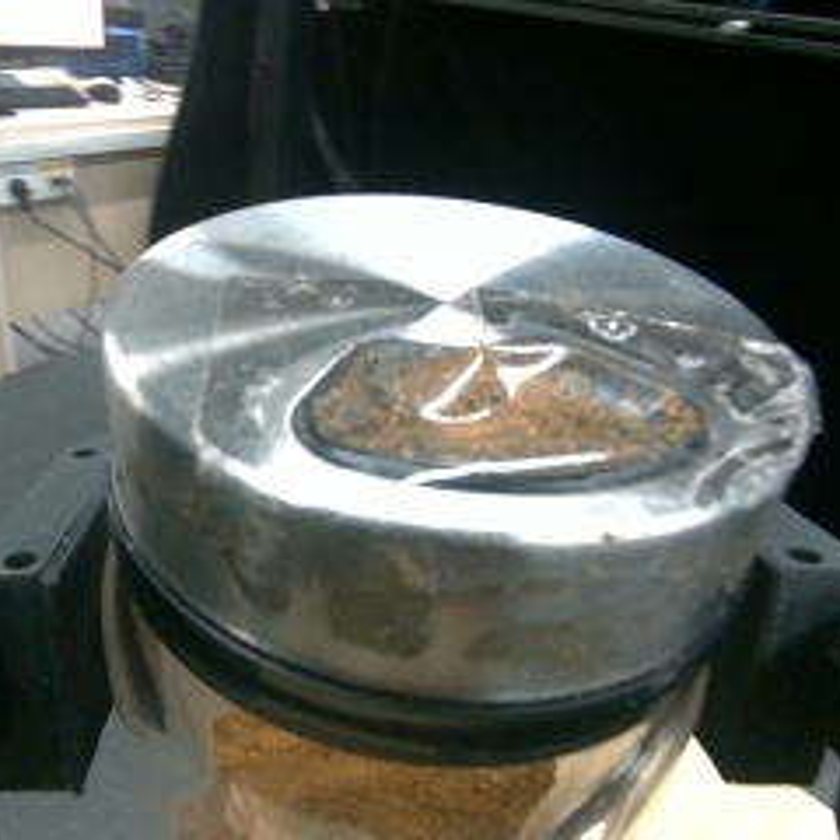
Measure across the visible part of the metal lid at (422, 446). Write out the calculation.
Real size ≈ 5.6 cm
Endpoints: (110, 394), (769, 504)
Size in pixels = √((769 − 110)² + (504 − 394)²) = 668 px
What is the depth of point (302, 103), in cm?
144.7
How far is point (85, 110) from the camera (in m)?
1.71
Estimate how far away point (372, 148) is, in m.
1.44
